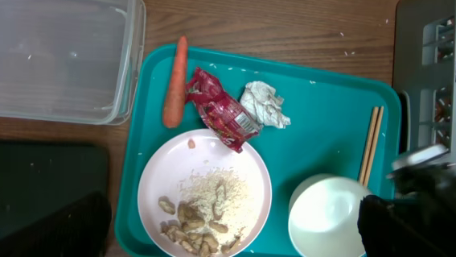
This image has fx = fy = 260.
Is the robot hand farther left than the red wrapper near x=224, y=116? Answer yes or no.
No.
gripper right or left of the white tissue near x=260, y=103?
left
